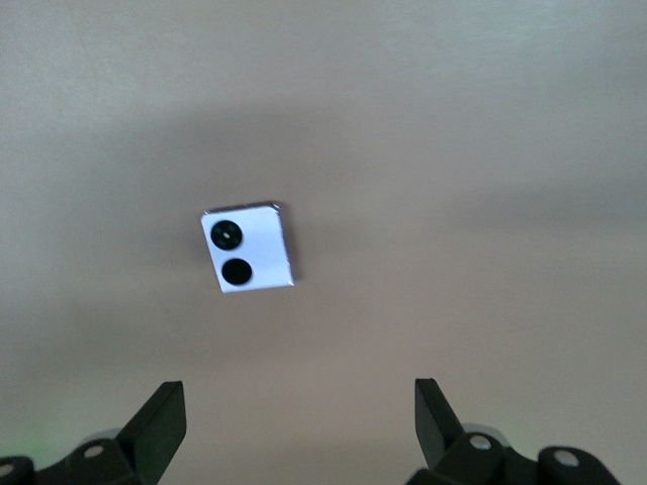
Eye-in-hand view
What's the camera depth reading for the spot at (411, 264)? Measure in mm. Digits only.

387

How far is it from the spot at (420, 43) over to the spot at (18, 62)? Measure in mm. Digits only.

338

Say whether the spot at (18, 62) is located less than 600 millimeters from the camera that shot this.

Yes.

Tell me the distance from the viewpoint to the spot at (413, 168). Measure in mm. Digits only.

349

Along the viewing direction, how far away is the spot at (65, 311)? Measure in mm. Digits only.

436

